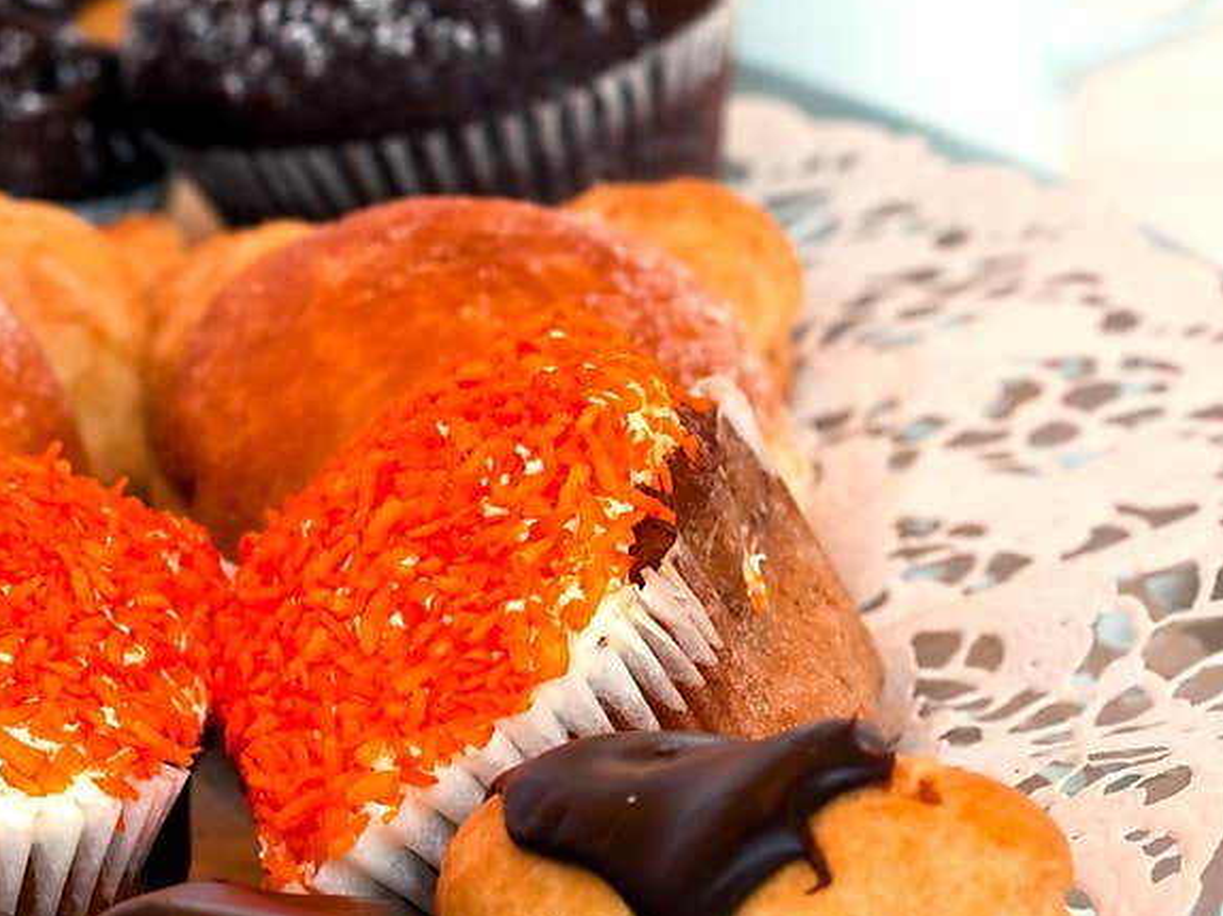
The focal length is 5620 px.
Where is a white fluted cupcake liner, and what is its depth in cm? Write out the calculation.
Position in the image: (501, 148)
Edges: (212, 201), (721, 94)
Apparent size = sqrt((721 - 212)**2 + (201 - 94)**2) = 520 px
True size ~ 6.6 cm
Distance = focal length * true size / apparent size = 5620 * 6.6 / 520 = 71.3 cm
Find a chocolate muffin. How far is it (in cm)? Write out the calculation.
Position in the image: (427, 26)
Edges: (126, 33), (729, 13)
Apparent size = sqrt((729 - 126)**2 + (33 - 13)**2) = 603 px
True size ~ 7.6 cm
Distance = focal length * true size / apparent size = 5620 * 7.6 / 603 = 70.8 cm
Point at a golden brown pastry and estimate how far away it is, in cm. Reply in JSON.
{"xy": [765, 902], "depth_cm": 51.0}
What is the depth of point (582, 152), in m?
0.711
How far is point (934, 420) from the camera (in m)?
0.639
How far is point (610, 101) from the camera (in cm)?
70.6
